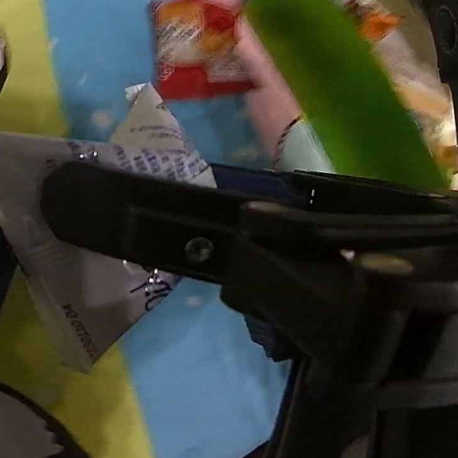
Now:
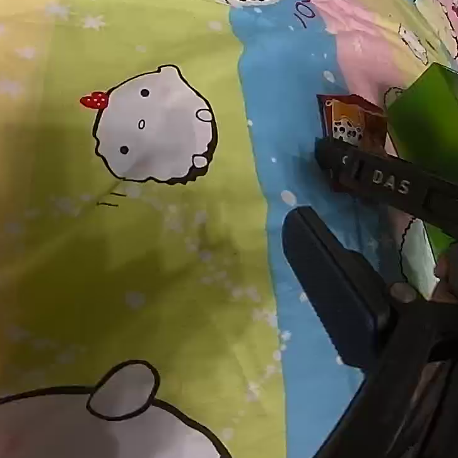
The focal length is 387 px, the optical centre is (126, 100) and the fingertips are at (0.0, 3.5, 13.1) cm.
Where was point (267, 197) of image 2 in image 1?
[73, 120]
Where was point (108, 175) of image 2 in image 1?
out of view
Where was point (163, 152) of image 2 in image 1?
out of view
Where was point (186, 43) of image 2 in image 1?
out of view
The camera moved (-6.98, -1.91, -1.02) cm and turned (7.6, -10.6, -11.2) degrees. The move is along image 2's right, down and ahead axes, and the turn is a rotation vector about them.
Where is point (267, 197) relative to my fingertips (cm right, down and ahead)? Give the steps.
Same point in image 1: (73, 120)
Lens distortion: too large to triangulate
Depth ≈ 19.1 cm
Right of the camera ≈ 7.5 cm
Down from the camera ≈ 5.2 cm
Offset = (right, down, depth) - fingertips = (7.5, 5.2, 19.1) - (0.0, 3.5, 13.1) = (7.5, 1.7, 6.0) cm
Between the fingers? no
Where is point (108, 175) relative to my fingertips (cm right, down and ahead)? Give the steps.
Same point in image 1: out of view, so can't triangulate
Depth ≈ 16.8 cm
Right of the camera = (x - centre x) × depth / focal length = (108 - 126) × 16.8 / 387 = -0.8 cm
Down from the camera = (y - centre y) × depth / focal length = (175 - 100) × 16.8 / 387 = 3.3 cm
Offset = (right, down, depth) - fingertips = (-0.8, 3.3, 16.8) - (0.0, 3.5, 13.1) = (-0.8, -0.2, 3.7) cm
Between the fingers? no
